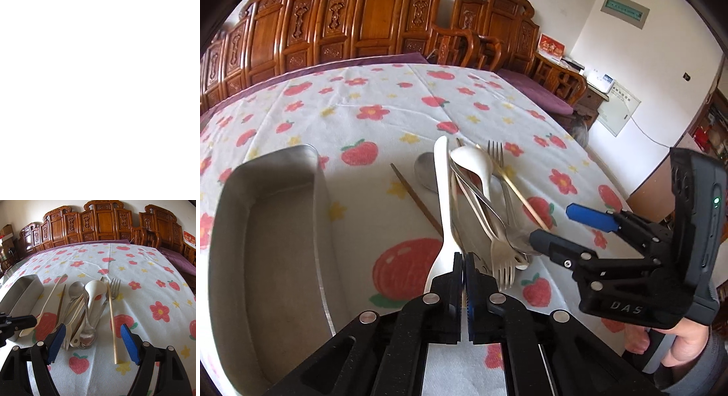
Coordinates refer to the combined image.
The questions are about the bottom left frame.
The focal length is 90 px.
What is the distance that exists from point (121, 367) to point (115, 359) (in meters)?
0.019

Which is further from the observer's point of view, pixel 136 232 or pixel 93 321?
pixel 136 232

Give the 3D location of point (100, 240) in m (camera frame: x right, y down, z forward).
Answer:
(0.046, -0.736, 1.032)

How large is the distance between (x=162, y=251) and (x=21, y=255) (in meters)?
2.381

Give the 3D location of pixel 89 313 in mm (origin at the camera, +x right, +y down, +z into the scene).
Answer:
(-17, 32, 187)

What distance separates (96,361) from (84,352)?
0.091 feet

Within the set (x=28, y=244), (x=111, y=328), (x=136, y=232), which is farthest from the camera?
(x=28, y=244)

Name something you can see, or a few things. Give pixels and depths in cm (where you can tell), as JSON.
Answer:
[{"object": "pale chopstick", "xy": [112, 319], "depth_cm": 17.1}, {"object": "held spoon", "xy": [39, 319]}, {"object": "tray", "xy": [18, 296]}]

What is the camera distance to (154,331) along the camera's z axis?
14.7 centimetres

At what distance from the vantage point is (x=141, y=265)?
313mm

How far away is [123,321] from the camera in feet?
0.559

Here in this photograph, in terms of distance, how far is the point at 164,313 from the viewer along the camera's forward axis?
17.0 cm

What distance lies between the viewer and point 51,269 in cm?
35.6

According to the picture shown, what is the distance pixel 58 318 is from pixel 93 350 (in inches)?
3.97

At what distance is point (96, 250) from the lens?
44.9cm

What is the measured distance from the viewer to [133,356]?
6.8cm

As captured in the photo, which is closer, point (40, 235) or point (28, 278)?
point (28, 278)

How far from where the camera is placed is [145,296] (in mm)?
209
